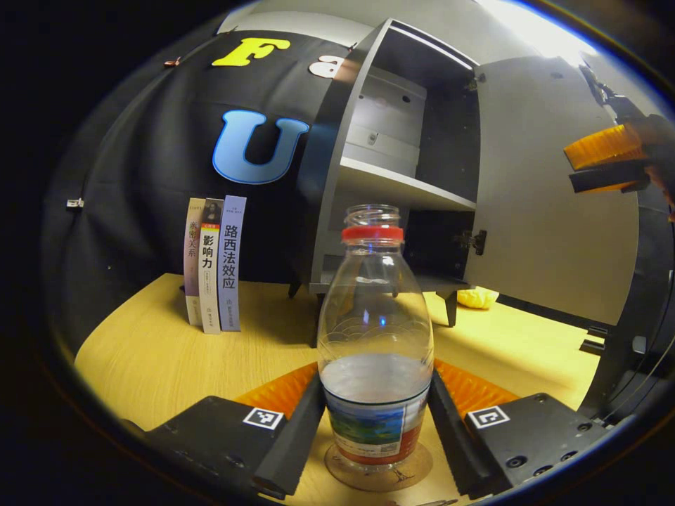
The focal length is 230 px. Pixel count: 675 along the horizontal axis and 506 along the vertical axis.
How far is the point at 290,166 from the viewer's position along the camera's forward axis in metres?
0.663

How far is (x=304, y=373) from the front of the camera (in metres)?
0.119

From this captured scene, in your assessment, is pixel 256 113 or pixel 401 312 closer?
pixel 401 312

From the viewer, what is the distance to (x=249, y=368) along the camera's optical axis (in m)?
0.267

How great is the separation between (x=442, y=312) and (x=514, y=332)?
8.82 inches

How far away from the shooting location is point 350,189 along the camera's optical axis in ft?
1.586

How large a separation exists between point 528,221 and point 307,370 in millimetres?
439

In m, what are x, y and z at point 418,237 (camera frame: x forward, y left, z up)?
(0.614, -0.232, 0.050)

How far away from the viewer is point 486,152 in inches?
15.56

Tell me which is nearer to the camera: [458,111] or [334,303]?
[334,303]

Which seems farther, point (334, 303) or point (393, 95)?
point (393, 95)

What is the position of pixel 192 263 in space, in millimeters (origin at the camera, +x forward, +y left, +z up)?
(318, 244, -19)

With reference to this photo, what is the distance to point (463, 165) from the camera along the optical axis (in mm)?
474

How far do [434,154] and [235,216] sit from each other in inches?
23.30

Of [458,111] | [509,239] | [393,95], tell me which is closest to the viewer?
[509,239]

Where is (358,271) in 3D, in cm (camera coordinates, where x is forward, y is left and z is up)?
(10.5, -1.0, -1.0)

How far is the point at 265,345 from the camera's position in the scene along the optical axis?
1.113 ft

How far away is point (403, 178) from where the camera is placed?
0.331m

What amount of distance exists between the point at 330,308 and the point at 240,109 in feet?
2.639

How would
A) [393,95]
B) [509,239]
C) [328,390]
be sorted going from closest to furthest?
[328,390], [509,239], [393,95]

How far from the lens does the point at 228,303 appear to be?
13.64 inches

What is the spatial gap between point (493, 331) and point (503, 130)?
57.4 centimetres

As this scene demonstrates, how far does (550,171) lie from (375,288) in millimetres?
441
